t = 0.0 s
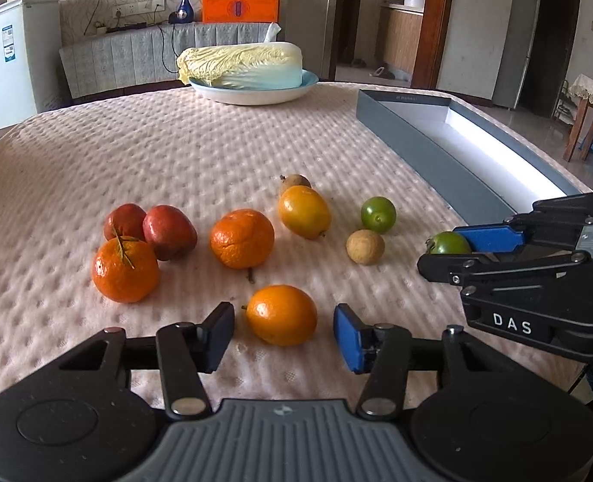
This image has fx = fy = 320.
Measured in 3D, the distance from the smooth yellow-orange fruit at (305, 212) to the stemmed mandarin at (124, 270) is 12 centimeters.
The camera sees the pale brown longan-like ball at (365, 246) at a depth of 20 centimeters.
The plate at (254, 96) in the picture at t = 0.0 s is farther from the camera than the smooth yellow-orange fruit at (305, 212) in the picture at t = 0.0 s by 19 centimeters.
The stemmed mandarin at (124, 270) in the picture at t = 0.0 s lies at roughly 15 centimeters from the camera.
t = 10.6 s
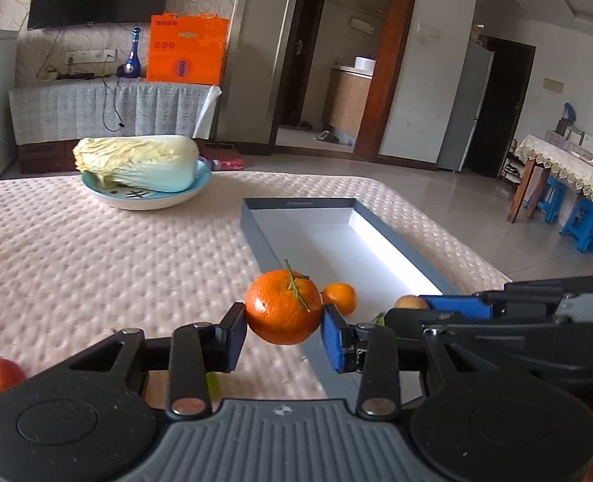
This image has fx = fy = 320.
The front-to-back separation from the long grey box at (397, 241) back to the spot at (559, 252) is 172 centimeters.
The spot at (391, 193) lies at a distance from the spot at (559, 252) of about 257 centimeters.
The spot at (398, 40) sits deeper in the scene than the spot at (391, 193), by 153 centimeters.
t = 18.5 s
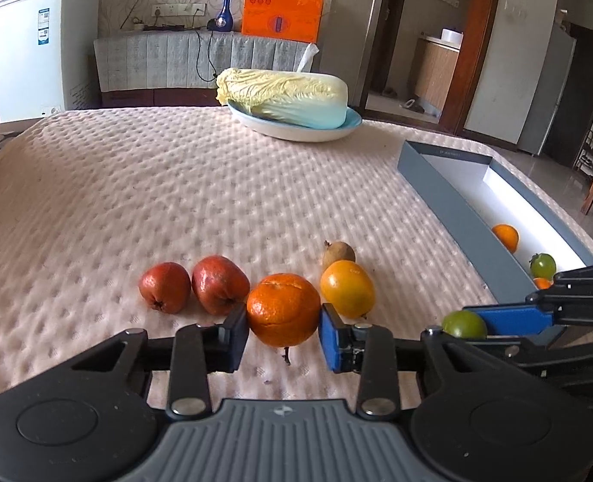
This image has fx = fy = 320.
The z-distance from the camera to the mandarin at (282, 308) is 14 centimeters.
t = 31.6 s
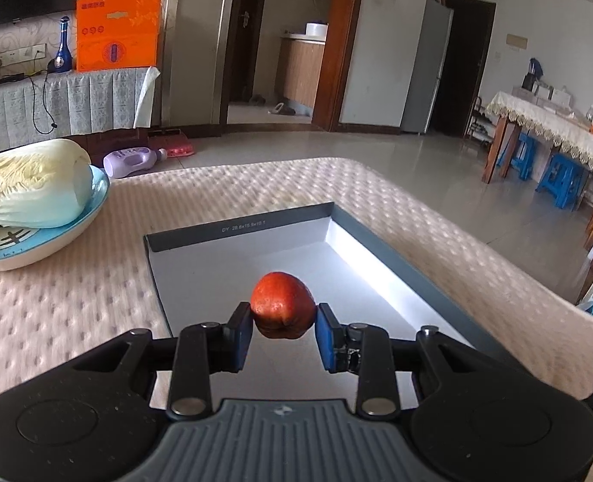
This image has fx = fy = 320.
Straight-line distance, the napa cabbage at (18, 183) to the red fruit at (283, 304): 26 centimeters.
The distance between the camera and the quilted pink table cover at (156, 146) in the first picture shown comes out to 32 centimeters.
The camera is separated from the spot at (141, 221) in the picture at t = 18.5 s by 25 centimeters.
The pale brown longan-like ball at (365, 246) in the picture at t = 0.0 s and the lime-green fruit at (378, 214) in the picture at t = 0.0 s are 4 centimeters apart.
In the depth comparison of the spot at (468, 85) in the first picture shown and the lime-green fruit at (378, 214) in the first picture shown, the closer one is the lime-green fruit at (378, 214) in the first picture shown.
